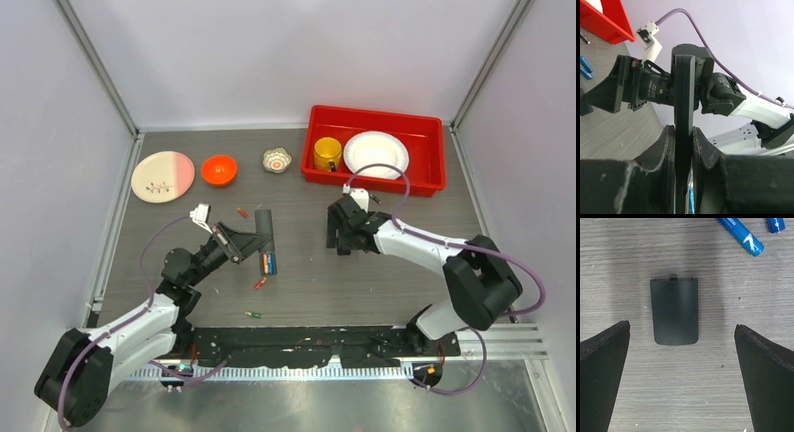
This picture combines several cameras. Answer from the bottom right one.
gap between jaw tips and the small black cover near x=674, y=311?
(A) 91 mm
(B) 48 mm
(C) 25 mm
C
